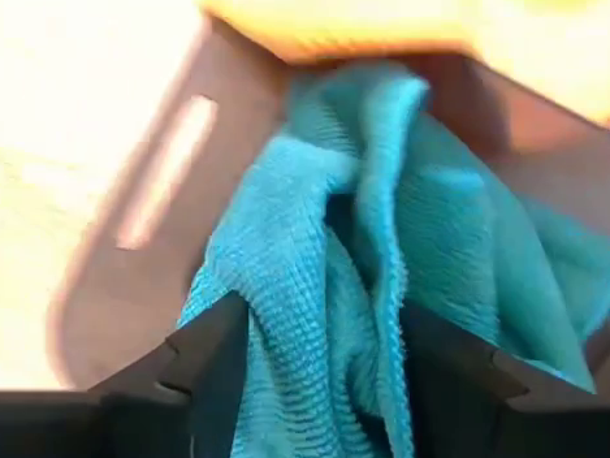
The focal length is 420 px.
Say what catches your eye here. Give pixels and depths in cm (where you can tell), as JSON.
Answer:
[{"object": "dark grey bin", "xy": [139, 243], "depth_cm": 20.3}, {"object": "turquoise towel", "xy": [380, 256]}]

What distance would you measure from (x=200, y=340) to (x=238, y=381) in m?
0.020

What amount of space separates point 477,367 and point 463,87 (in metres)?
0.142

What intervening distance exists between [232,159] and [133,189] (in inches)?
2.05

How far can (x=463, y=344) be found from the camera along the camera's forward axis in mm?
77

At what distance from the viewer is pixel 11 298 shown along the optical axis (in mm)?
211

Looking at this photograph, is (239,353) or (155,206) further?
(155,206)

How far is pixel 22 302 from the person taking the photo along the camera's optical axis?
21.0cm

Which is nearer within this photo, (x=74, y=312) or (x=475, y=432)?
(x=475, y=432)

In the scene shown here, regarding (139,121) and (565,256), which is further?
(139,121)

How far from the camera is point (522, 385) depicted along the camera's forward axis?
63 millimetres

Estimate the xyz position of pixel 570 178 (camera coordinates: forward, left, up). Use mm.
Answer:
(183, -110, 21)

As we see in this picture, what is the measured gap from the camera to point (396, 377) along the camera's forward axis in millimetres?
87

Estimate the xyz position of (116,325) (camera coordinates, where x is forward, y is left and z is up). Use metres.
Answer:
(0.206, 0.096, -0.049)

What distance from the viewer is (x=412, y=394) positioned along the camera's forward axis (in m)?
0.086

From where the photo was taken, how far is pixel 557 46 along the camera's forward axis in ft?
0.540

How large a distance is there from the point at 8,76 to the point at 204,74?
106 mm

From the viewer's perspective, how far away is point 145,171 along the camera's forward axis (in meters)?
0.201
